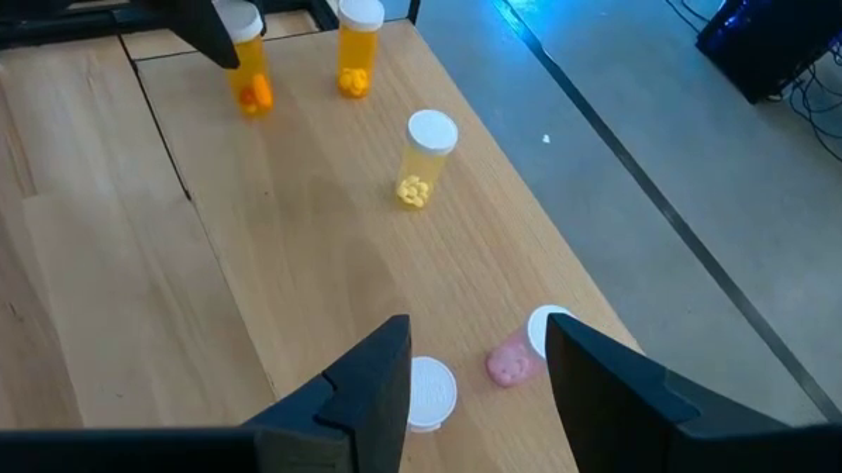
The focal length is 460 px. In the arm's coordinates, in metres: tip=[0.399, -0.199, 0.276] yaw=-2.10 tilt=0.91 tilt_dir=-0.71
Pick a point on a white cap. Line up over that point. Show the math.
White cap: at (435, 392)
Where the gripper would land: (428, 400)
Offset right in the picture ≈ 0.003 m
Offset up in the picture ≈ 0.003 m
Picture right, in the arm's axes = (cos(yaw), sin(yaw)) = (cos(-2.10), sin(-2.10)) = (-0.505, -0.863)
Picture up, in the arm's axes = (-sin(yaw), cos(yaw)) = (0.863, -0.505)
Move = offset right * picture right + offset up * picture up = 0.003 * (-0.505, -0.863) + 0.003 * (0.863, -0.505) = (0.001, -0.004) m
New position = tip + move = (0.399, -0.199) + (0.001, -0.004) = (0.400, -0.203) m
Distance to move = sqrt(0.001^2 + (-0.004)^2) = 0.004 m
Lined up to begin with (within 0.02 m)? 0.004 < 0.02, so yes
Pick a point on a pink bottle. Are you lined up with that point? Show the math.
Pink bottle: at (507, 365)
Where the gripper would land: (428, 400)
Offset right in the picture ≈ 0.050 m
Offset up in the picture ≈ 0.031 m
Picture right, in the arm's axes = (cos(yaw), sin(yaw)) = (cos(-2.10), sin(-2.10)) = (-0.505, -0.863)
Picture up, in the arm's axes = (-sin(yaw), cos(yaw)) = (0.863, -0.505)
Move = offset right * picture right + offset up * picture up = 0.050 * (-0.505, -0.863) + 0.031 * (0.863, -0.505) = (0.002, -0.059) m
New position = tip + move = (0.399, -0.199) + (0.002, -0.059) = (0.401, -0.258) m
Distance to move = sqrt(0.002^2 + (-0.059)^2) = 0.059 m
Lined up (within 0.02 m)? 0.059 >= 0.02, so no
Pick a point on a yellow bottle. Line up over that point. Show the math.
Yellow bottle: at (363, 20)
Where the gripper would land: (428, 400)
Offset right in the picture ≈ -0.044 m
Offset up in the picture ≈ 0.210 m
Picture right, in the arm's axes = (cos(yaw), sin(yaw)) = (cos(-2.10), sin(-2.10)) = (-0.505, -0.863)
Picture up, in the arm's axes = (-sin(yaw), cos(yaw)) = (0.863, -0.505)
Move = offset right * picture right + offset up * picture up = -0.044 * (-0.505, -0.863) + 0.210 * (0.863, -0.505) = (0.203, -0.068) m
New position = tip + move = (0.399, -0.199) + (0.203, -0.068) = (0.602, -0.267) m
Distance to move = sqrt(0.203^2 + (-0.068)^2) = 0.214 m
Lined up to begin with (within 0.02 m)? 0.214 >= 0.02, so no
